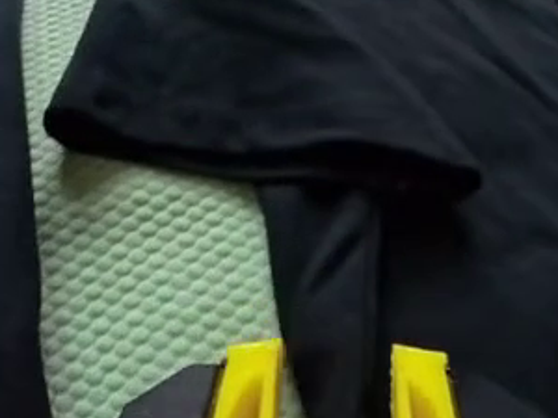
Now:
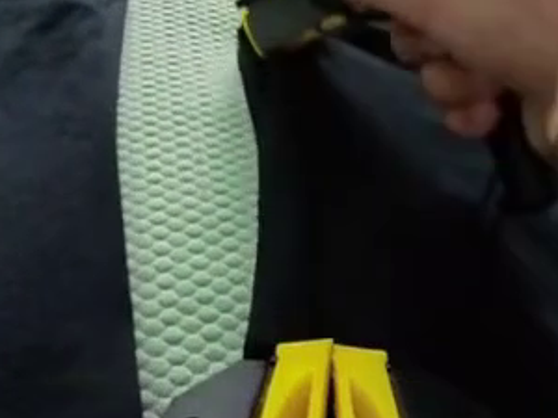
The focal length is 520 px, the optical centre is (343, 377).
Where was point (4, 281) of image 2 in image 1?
out of view
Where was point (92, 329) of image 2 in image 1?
out of view
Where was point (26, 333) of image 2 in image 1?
out of view
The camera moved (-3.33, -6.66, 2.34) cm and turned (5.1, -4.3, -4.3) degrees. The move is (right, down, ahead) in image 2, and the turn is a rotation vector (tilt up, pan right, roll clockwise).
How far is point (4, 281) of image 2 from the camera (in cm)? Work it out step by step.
In image 1: out of view, so can't triangulate
Estimated depth ~ 12.9 cm
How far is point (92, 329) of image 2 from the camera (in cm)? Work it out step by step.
In image 1: out of view, so can't triangulate
Estimated depth ~ 13.8 cm
